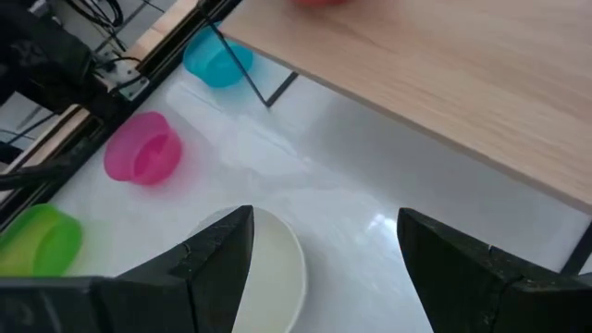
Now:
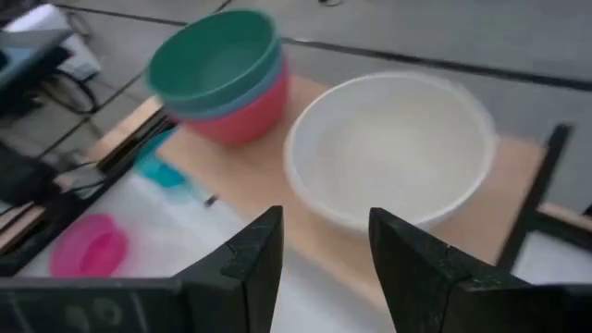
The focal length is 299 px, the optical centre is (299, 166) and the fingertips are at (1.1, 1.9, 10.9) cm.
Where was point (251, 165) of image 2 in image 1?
[340, 30]
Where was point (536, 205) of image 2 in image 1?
out of view
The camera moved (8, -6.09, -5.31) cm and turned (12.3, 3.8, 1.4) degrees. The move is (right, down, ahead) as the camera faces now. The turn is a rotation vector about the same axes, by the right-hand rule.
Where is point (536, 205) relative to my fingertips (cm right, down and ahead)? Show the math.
In image 1: out of view, so can't triangulate
Depth by eye ≈ 21.0 cm
Right of the camera ≈ 16.9 cm
Down from the camera ≈ 2.8 cm
Offset = (right, down, depth) - fingertips = (16.9, 2.8, 21.0) - (1.1, 1.9, 10.9) = (15.8, 0.9, 10.1) cm
Between the fingers? no
